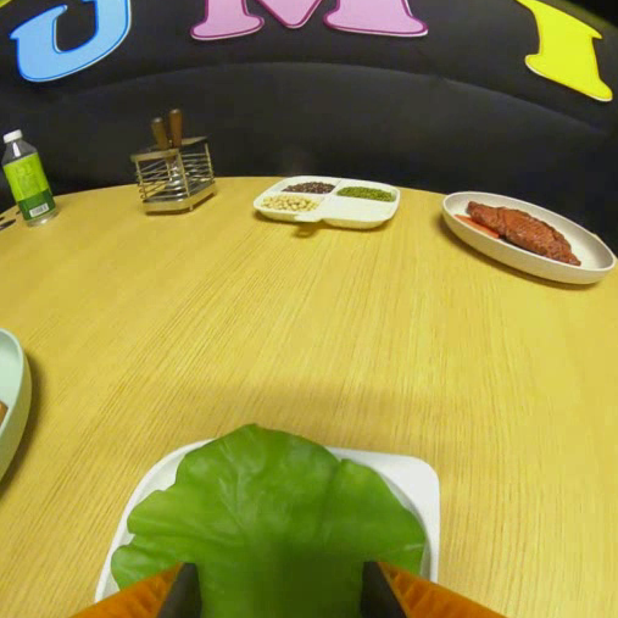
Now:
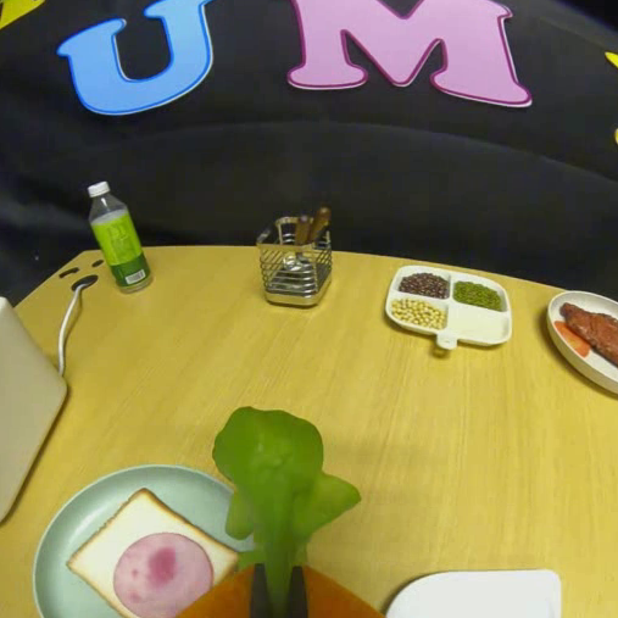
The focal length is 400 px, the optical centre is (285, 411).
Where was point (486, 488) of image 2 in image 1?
[324, 348]
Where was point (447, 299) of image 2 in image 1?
[327, 194]
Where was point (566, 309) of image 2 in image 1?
[471, 206]
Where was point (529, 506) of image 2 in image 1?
[387, 371]
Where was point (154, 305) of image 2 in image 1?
[50, 230]
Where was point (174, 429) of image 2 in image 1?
[13, 316]
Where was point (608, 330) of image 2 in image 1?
[520, 221]
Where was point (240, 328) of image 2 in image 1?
[115, 234]
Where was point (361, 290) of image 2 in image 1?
[241, 196]
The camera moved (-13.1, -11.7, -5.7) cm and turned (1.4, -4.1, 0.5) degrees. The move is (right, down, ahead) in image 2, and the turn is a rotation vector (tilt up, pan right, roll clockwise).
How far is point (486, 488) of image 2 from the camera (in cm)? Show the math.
Match in image 1: (324, 348)
Lens distortion: too large to triangulate
Depth by eye ≈ 31.0 cm
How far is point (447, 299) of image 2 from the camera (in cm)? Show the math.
Match in image 1: (327, 194)
Lens distortion: too large to triangulate
Depth by eye ≈ 46.0 cm
